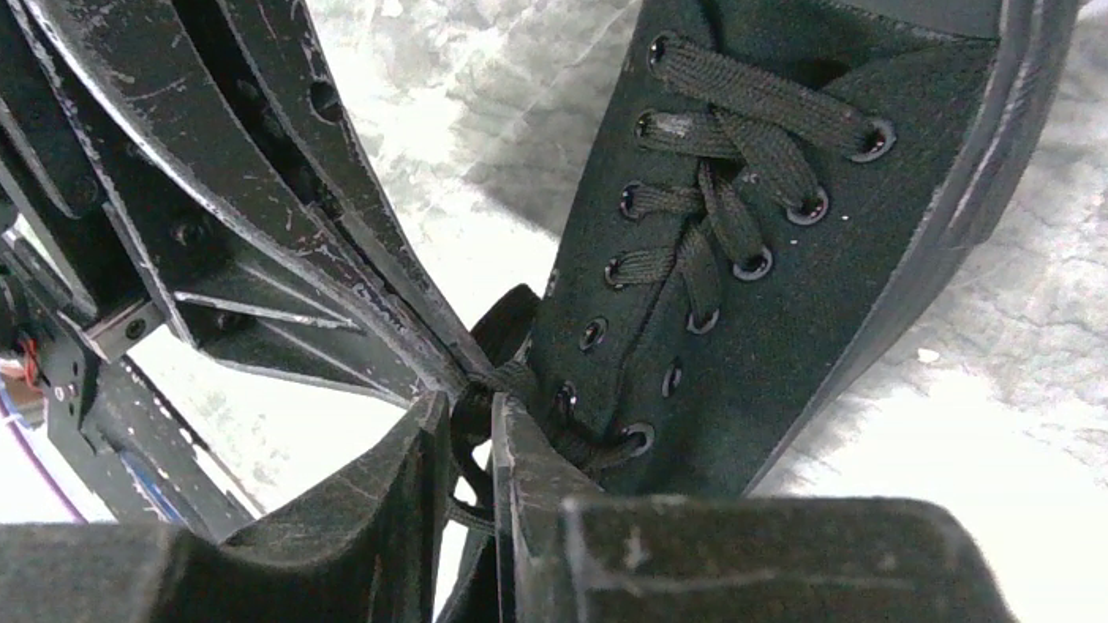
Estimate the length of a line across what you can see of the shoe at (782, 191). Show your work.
Actual size: about 8.5 cm
Edges: (604, 118), (958, 264)
Apparent size = sqrt((958 - 604)^2 + (264 - 118)^2) = 383 px
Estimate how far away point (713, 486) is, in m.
0.171
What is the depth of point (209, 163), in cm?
13.1
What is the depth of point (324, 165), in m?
0.146
